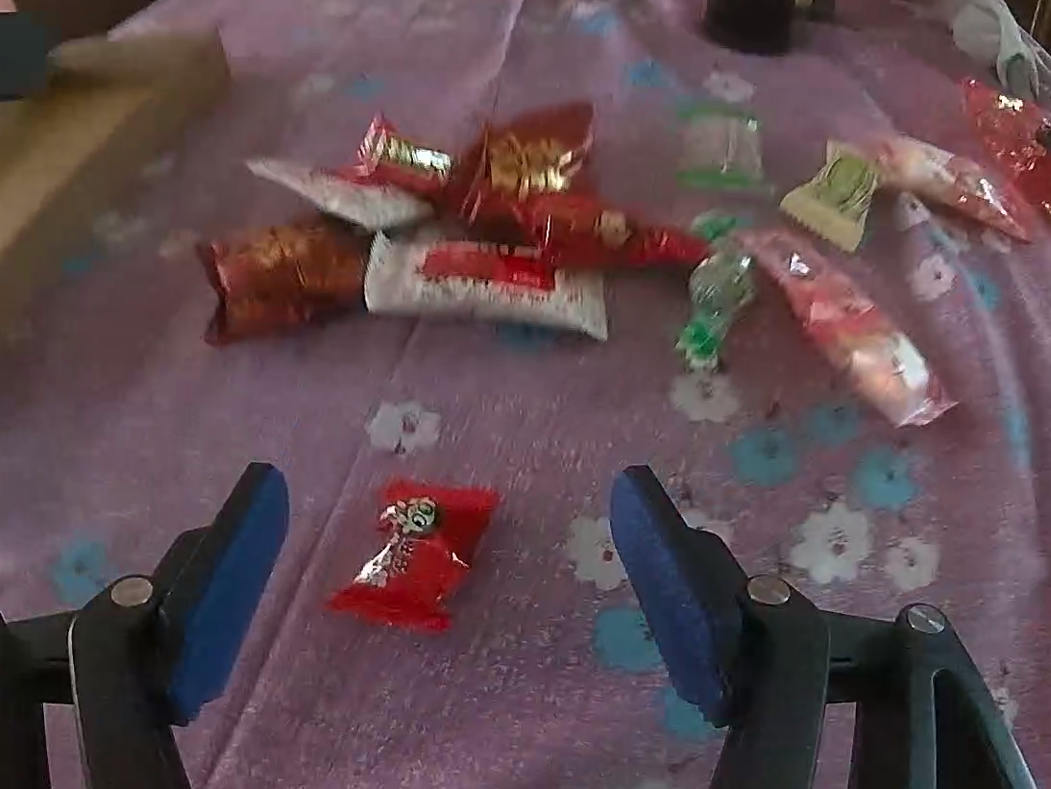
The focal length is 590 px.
Does the purple cloth or the red snack packet at (278, 279) sit farther from the camera? Reply in plain English.
=> Between the purple cloth and the red snack packet at (278, 279), the one lying at greater depth is the red snack packet.
How far do you reckon the purple cloth at (518, 756) is from the red snack packet at (278, 279) (cm)? Roughly is fine. Reply in plain English.
=> Measured point to point, the purple cloth at (518, 756) and the red snack packet at (278, 279) are 16cm apart.
How long is the red snack packet at (278, 279) from one end to the other (cm)? Roughly is fine. Reply in plain English.
=> In the real world, the longest dimension of the red snack packet at (278, 279) is about 5cm.
